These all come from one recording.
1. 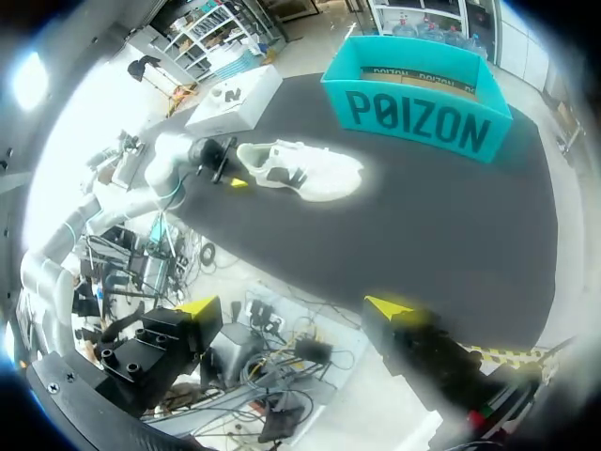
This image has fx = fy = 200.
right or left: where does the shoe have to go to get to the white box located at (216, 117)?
left
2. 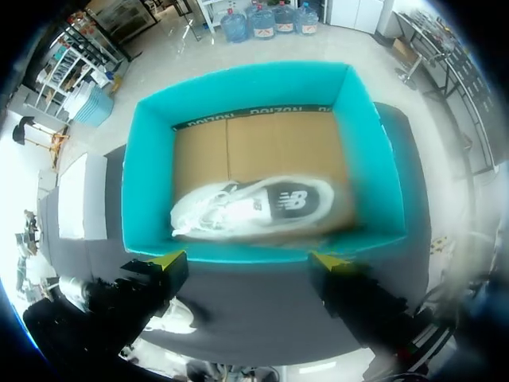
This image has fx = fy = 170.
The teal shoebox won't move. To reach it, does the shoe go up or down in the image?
up
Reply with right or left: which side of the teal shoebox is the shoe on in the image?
left
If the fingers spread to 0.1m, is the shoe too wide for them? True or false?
false
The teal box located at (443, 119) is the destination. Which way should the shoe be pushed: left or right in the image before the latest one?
right
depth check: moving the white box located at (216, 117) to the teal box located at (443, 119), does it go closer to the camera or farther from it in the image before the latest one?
closer
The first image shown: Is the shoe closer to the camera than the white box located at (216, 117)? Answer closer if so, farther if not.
closer
